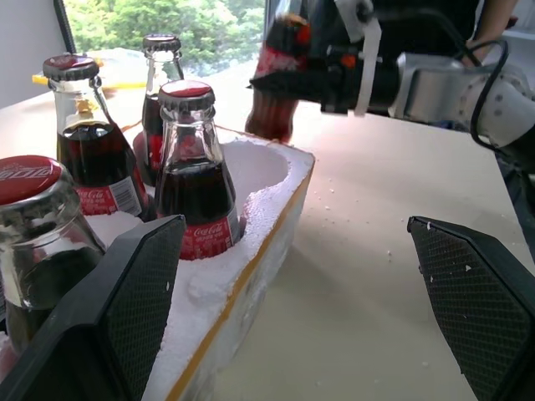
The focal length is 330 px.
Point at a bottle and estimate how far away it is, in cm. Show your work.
Pixel: (194, 187)
Opposite edges: (159, 174), (226, 164)
Apparent size = √((226 − 159)² + (174 − 164)²) = 68 px
Physical size ≈ 3.9 cm
Distance from the camera = focal length × physical size / apparent size = 330 × 3.9 / 68 = 18.9 cm
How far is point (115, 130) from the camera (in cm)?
21.5
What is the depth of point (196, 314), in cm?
14.8
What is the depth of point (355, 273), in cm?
30.4
